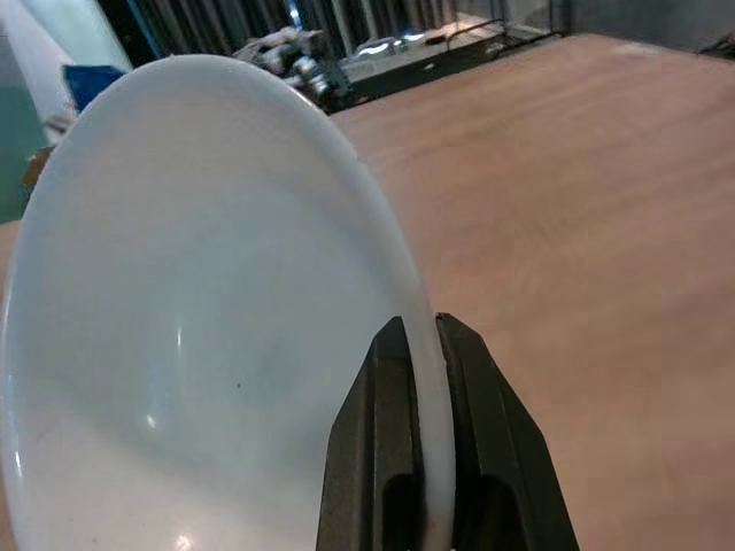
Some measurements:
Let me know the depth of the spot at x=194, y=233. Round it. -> 14 centimetres
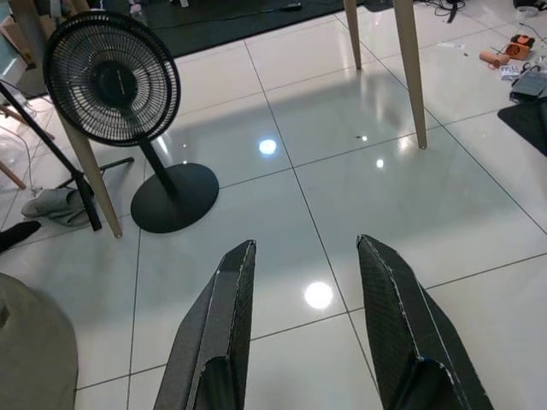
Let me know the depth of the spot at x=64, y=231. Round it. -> 124 centimetres
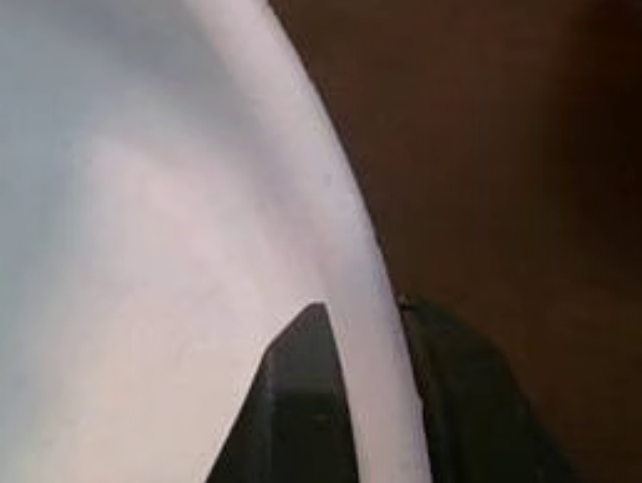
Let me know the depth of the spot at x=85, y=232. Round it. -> 13 centimetres
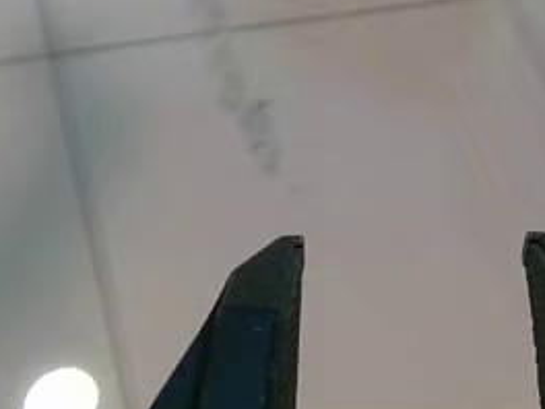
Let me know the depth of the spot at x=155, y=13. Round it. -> 93 centimetres
